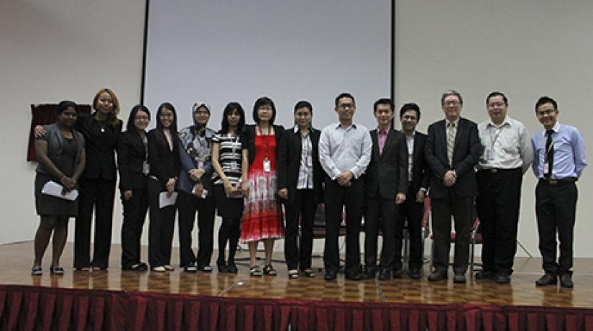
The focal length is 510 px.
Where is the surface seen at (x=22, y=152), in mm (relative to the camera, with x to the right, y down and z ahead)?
(-3602, -175, 6660)

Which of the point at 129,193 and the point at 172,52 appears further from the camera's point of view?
the point at 172,52

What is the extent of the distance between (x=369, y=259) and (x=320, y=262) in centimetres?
145

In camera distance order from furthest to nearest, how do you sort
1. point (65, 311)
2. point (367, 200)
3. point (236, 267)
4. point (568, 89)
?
point (568, 89), point (236, 267), point (367, 200), point (65, 311)

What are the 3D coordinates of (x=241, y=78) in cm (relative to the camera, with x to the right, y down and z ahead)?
(-69, -109, 638)

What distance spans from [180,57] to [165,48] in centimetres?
23

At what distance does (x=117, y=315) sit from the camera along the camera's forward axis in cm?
275

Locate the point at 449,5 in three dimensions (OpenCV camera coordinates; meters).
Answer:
(1.88, -1.96, 6.21)

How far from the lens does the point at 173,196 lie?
3.80m

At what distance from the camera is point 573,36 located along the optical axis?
20.0 ft

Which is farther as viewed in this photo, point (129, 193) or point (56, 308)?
point (129, 193)

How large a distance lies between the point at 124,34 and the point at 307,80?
2478mm

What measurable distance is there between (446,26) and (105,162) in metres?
4.41

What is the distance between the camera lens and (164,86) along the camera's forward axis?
21.2 ft

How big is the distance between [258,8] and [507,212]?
4157 millimetres

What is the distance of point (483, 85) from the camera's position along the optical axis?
6.14 meters

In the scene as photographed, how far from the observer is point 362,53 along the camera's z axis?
6191 mm

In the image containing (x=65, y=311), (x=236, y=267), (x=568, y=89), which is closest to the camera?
(x=65, y=311)

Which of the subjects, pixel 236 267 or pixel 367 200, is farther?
pixel 236 267

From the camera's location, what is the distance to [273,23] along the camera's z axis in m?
6.37

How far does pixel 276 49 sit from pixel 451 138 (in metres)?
3.38

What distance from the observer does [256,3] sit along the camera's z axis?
252 inches

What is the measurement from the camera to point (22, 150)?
6664 millimetres
